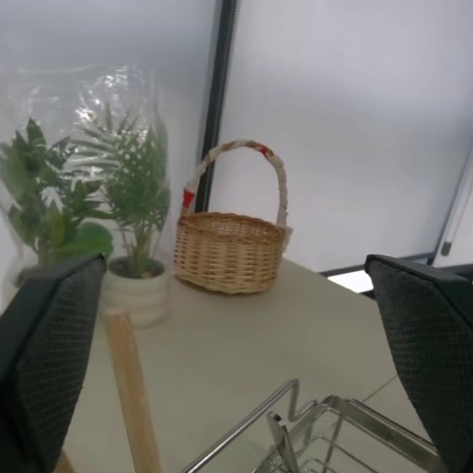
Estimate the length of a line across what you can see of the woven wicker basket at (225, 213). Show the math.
True size ≈ 19.3 cm
Opposite edges: (182, 205), (285, 226)
Size in the image = √((285 - 182)² + (226 - 205)²) = 105 px
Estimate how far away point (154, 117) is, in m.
0.52
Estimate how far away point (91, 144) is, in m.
0.47
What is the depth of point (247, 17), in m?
0.82
